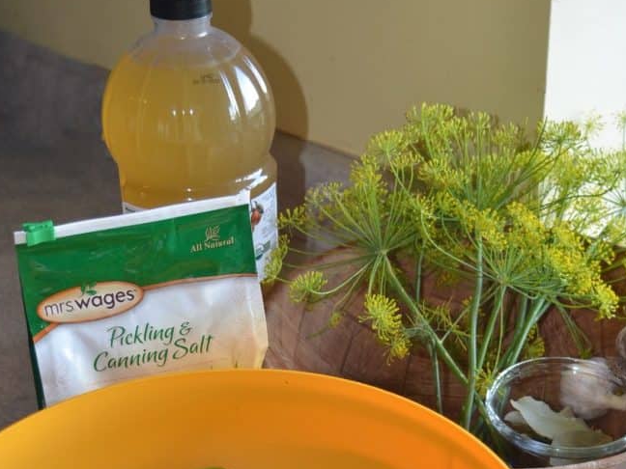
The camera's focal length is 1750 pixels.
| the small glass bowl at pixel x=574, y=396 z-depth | 110 centimetres |
